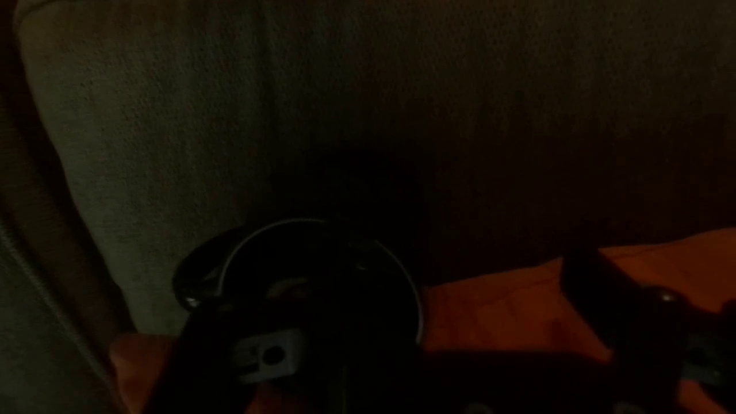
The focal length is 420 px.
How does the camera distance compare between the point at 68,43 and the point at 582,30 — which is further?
the point at 68,43

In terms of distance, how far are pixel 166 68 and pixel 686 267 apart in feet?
0.89

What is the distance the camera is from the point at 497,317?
199 mm

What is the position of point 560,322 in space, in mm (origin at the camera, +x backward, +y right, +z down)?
(-188, 84, 50)

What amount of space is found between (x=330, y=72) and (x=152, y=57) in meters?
0.10

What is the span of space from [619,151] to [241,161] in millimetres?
204

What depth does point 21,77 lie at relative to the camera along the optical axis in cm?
25.2

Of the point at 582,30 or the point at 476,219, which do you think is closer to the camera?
the point at 582,30

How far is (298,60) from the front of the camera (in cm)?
22.1

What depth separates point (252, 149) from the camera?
0.24 meters

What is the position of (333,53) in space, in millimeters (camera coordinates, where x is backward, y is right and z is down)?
(-218, -19, -81)

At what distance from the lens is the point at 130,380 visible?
0.18m

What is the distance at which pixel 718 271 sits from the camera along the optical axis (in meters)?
0.18

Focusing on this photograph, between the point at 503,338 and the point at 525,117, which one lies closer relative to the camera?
the point at 503,338

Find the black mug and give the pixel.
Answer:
(402,322)

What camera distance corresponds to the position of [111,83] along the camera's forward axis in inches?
9.14

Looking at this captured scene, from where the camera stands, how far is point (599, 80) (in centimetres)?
20.8

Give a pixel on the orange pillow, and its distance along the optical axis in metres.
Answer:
(494, 310), 0.203 metres

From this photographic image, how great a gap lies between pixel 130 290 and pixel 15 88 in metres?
0.14
